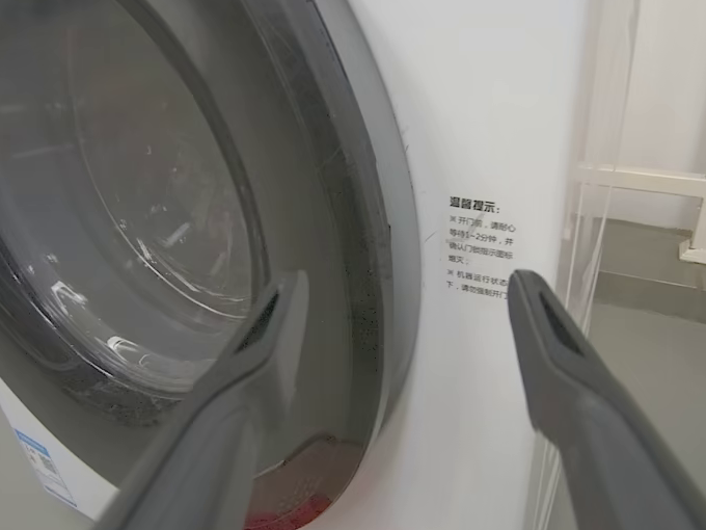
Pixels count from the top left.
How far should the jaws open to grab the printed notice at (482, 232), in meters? Probably around 0.037 m.
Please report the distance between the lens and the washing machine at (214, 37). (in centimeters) 22.9 cm from the camera.
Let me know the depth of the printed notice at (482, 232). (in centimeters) 25.0 cm, roughly.
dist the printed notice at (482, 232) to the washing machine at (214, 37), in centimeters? roughly 15.4 cm
